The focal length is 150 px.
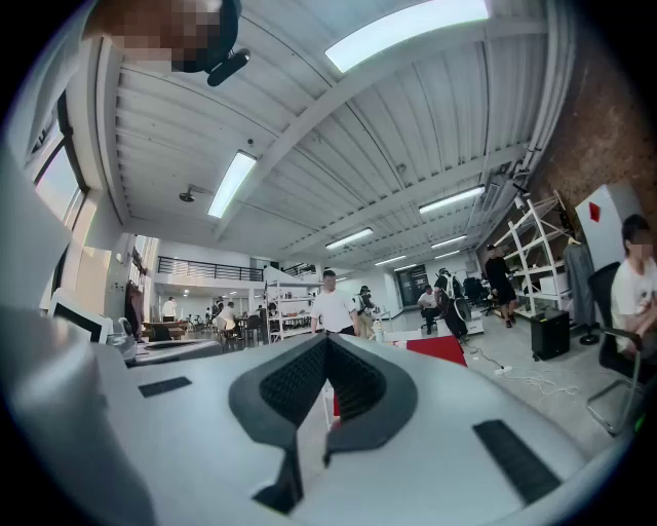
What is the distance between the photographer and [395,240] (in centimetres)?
443.5

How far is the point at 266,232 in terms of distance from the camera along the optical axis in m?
3.290

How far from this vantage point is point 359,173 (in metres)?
2.004

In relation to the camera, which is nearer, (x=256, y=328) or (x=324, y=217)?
(x=324, y=217)

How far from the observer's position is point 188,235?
2.457 metres

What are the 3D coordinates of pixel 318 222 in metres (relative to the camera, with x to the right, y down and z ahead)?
(-0.229, -0.798, 3.205)

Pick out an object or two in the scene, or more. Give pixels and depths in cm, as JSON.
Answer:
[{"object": "red table", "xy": [439, 348], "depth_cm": 85.7}]

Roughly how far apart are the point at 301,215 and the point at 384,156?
1750mm

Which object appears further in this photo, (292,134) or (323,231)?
(323,231)

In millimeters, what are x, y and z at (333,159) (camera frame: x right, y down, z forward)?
(44, -1254, 1732)

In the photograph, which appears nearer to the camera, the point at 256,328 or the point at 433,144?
the point at 433,144

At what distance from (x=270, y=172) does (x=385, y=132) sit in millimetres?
1469

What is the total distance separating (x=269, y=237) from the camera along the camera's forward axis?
3.541m

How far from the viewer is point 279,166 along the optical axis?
1.718m

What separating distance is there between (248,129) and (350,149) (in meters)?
1.141

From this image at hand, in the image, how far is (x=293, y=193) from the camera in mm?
2244

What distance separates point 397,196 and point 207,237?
12.329 ft

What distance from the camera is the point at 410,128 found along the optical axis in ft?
4.336
